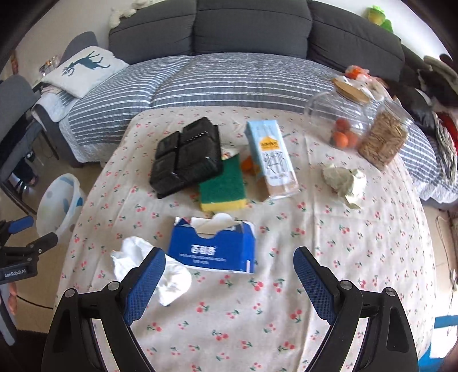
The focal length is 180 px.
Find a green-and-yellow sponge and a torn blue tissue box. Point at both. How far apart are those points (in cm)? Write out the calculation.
Green-and-yellow sponge: at (223, 186), depth ≈ 23.4 cm
Torn blue tissue box: at (211, 249), depth ≈ 20.0 cm
Gap across the image ≈ 7.7 cm
Depth gap = 23.4 - 20.0 = 3.4 cm
Straight-line distance = √(gap across the image² + depth gap²) = √(7.7² + 3.4²) = 8.4 cm
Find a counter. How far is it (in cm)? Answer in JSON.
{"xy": [343, 257], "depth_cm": 19.8}
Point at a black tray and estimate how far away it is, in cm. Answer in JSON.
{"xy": [186, 156], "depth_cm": 22.4}
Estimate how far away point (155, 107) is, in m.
0.420
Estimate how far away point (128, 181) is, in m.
0.279
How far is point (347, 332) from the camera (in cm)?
4.0
